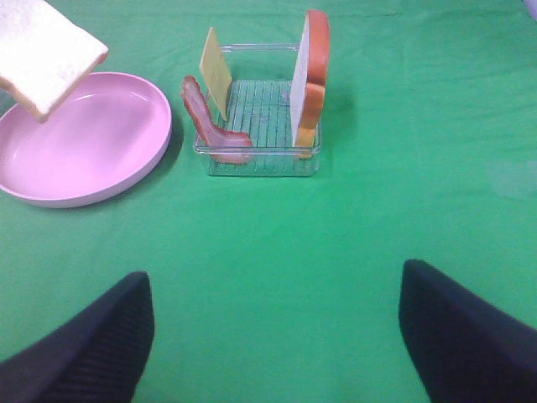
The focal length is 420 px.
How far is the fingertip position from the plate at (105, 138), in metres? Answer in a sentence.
The distance separating the plate at (105, 138) from the fingertips is 0.445 metres.
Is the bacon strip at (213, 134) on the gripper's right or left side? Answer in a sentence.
To center on the bacon strip at (213, 134), the arm must translate left.
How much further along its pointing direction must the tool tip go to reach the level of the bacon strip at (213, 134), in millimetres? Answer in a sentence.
The approach depth from the fingertips to the bacon strip at (213, 134) is about 358 millimetres.
